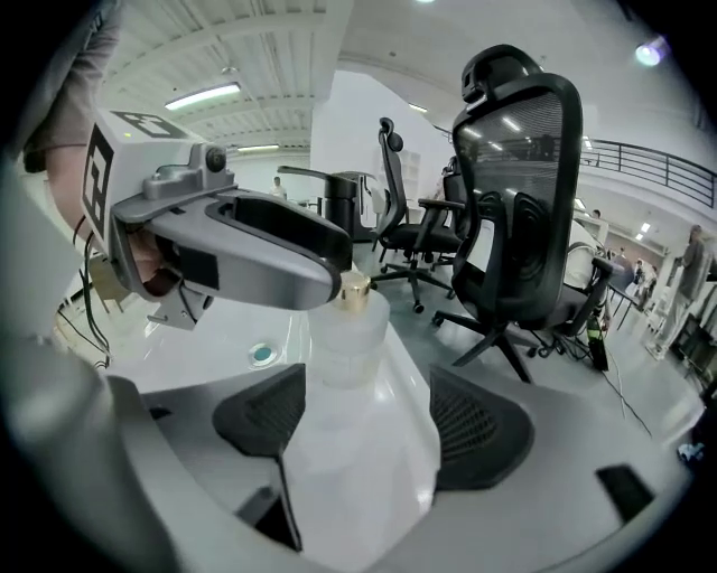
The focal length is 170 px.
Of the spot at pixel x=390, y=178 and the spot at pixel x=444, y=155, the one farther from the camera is the spot at pixel x=444, y=155.
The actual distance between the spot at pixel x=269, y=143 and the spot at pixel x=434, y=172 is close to 15.1 feet.
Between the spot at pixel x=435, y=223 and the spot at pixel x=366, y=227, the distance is 6.0 feet.
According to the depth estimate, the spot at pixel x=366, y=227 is 8.4 feet from the camera.
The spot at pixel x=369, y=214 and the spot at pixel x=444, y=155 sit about 9.5 feet from each other.
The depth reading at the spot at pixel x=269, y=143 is 12.1 feet.
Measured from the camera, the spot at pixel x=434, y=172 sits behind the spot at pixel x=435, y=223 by 8.4 feet.
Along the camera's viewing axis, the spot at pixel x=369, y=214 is 8.1 feet out.
